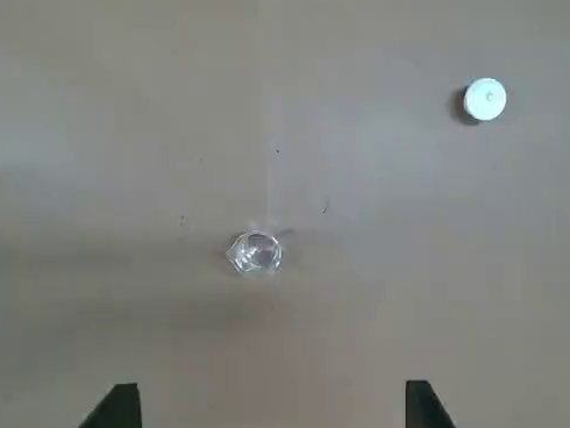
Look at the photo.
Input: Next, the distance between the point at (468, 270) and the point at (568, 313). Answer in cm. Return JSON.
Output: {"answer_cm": 15.5}
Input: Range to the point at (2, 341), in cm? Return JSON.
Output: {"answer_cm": 63.8}
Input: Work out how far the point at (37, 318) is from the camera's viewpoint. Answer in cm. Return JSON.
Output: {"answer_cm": 63.4}
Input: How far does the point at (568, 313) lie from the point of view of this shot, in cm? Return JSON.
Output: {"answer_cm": 60.4}
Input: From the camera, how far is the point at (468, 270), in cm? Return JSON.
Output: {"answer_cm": 60.6}
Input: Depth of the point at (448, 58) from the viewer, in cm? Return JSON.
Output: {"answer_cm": 58.9}
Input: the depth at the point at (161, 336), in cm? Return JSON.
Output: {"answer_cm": 62.9}
